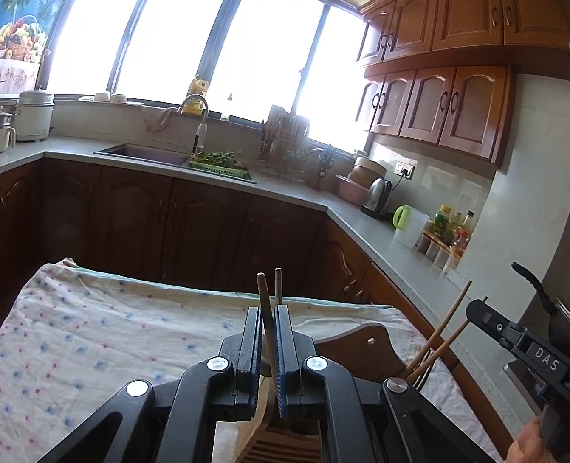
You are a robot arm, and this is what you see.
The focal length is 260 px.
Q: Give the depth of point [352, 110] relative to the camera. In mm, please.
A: 1676
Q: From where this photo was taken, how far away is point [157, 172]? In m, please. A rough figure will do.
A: 0.99
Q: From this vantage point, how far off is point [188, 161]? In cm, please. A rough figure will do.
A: 121
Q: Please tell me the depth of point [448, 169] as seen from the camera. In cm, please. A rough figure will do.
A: 118
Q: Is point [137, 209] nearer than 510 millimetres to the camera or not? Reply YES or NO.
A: NO
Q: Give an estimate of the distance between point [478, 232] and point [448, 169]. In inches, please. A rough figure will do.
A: 22
